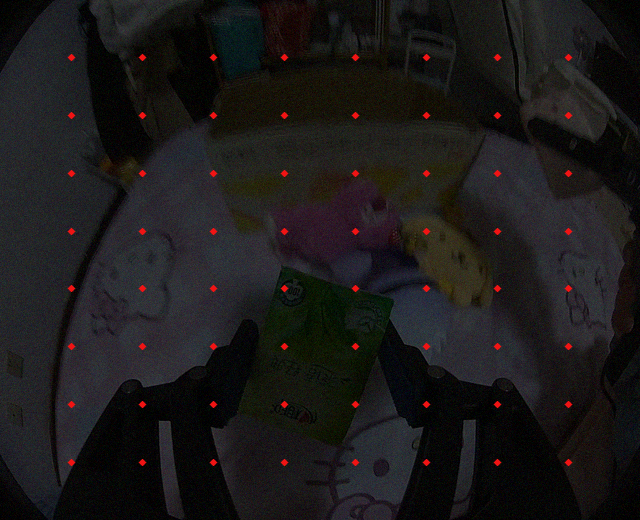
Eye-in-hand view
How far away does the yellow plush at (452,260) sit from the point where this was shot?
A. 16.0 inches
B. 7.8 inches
B.
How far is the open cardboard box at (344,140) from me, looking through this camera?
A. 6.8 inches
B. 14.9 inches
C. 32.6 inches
A.
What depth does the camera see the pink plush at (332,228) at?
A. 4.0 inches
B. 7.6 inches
B.
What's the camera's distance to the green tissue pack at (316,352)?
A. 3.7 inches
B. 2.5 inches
A.
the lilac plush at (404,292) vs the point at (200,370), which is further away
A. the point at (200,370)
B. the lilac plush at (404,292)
B.
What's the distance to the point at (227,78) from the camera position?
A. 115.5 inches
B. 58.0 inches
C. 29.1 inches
C.
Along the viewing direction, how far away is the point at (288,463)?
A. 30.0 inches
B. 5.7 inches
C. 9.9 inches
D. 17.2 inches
B.
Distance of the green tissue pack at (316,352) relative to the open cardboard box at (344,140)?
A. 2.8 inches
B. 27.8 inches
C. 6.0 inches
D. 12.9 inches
C.
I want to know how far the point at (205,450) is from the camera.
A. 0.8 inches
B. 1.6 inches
B.
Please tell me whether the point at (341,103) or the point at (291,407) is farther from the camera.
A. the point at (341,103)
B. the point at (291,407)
A.
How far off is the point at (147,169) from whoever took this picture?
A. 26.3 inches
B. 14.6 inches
B.
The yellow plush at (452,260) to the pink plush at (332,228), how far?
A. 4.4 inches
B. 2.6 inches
A.
